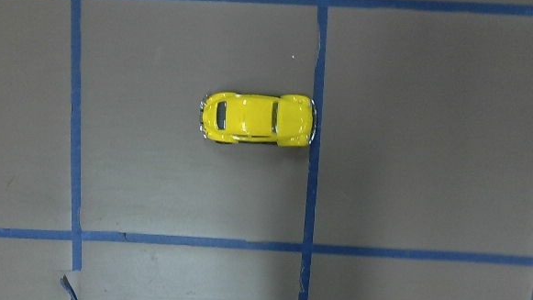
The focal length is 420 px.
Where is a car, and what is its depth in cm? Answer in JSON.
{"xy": [234, 117], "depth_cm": 39.7}
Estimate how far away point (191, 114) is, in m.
0.424
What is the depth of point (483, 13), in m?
0.406
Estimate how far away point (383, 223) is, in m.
0.432
